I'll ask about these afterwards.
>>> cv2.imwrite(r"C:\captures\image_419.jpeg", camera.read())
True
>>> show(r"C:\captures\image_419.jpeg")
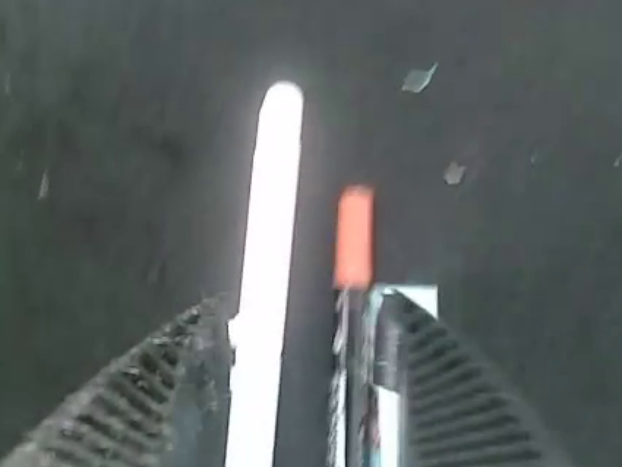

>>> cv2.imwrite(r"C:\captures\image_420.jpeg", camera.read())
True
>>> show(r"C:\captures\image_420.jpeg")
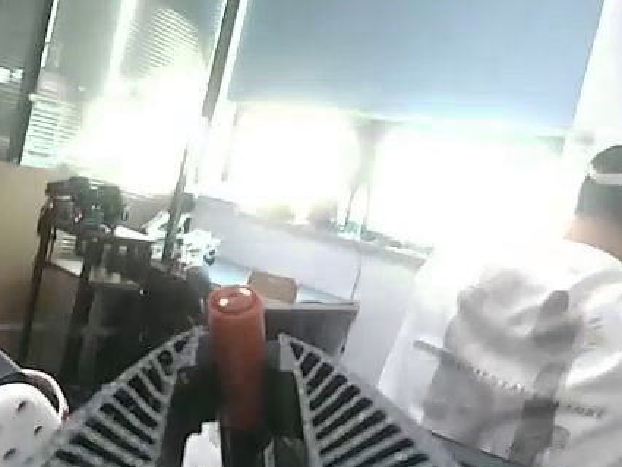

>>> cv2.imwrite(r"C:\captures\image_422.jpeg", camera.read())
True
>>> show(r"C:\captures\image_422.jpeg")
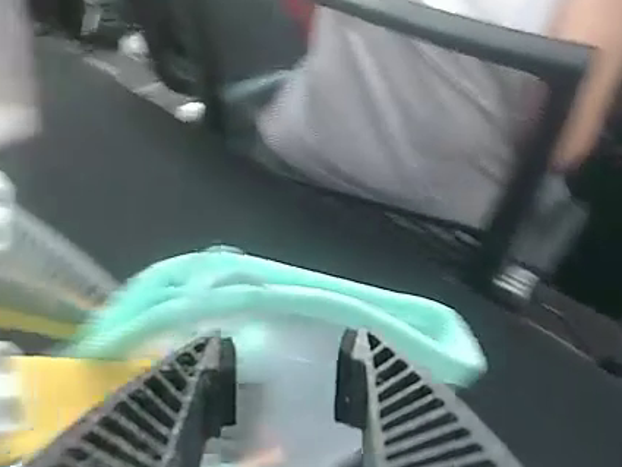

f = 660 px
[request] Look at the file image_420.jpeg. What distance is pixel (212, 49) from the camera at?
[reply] Depth: 316.2cm.
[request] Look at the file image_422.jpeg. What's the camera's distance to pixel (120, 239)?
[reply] I'd estimate 48.4cm.
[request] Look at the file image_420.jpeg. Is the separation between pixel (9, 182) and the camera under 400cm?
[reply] yes
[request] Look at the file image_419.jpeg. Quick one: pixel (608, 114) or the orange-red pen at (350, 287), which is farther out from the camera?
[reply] Pixel (608, 114), by depth.
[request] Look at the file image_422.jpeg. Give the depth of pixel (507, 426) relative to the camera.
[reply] About 41.7cm.
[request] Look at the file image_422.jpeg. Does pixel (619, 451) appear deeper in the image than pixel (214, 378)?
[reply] yes
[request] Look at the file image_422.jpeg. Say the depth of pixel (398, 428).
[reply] Its depth is about 9.9cm.
